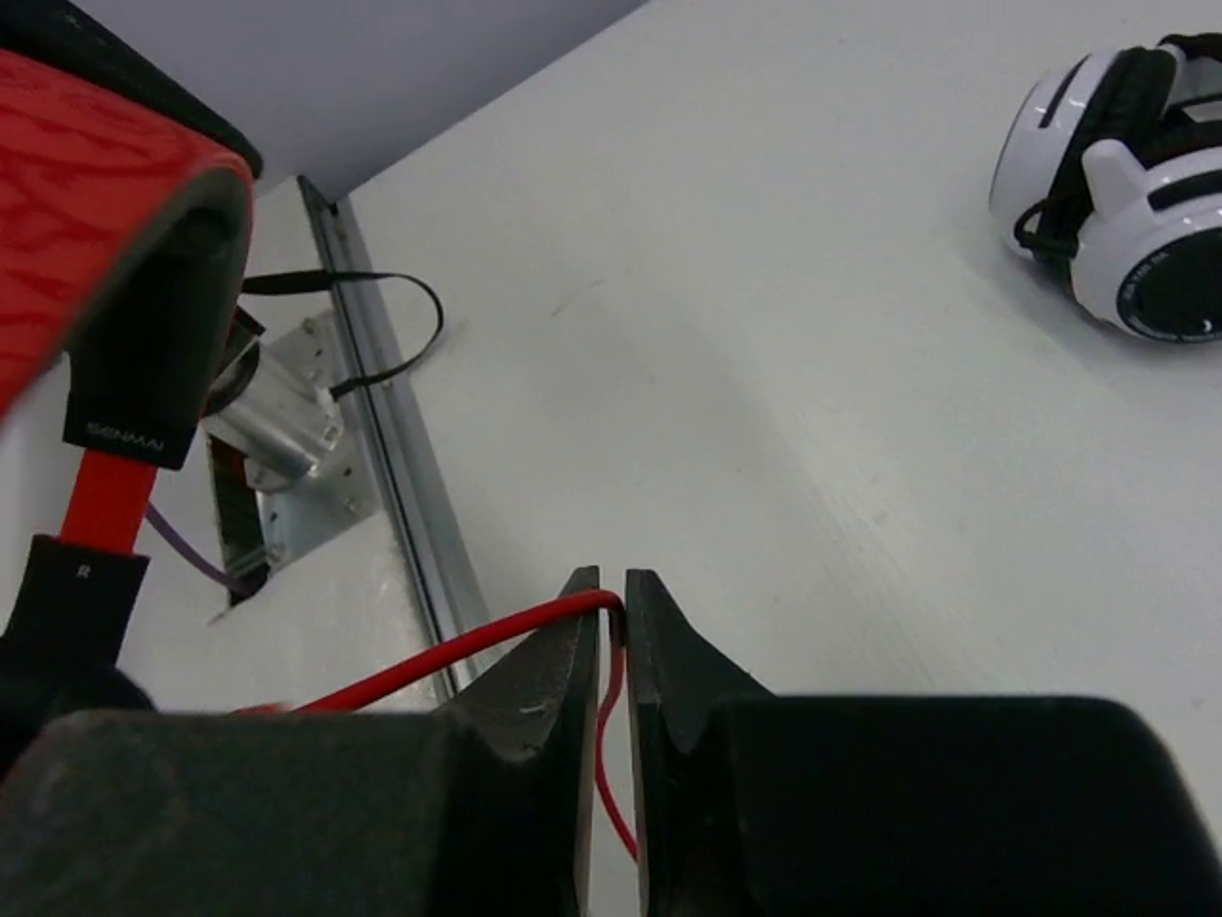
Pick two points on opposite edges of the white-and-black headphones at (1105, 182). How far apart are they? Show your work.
Real size ≈ 11.8 cm
Endpoints: (1105, 52), (1105, 319)
Size in the image = 319 - 52 = 267 px
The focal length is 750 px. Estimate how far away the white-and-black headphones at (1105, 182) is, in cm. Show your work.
Depth = focal length * real size / size in the image = 750 * 11.8 / 267 = 33.1 cm
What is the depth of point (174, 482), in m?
0.560
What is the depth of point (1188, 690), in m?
0.297
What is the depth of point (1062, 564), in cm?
33.3
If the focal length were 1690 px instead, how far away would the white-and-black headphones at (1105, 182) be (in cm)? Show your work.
Depth = focal length * real size / size in the image = 1690 * 11.8 / 267 = 74.7 cm
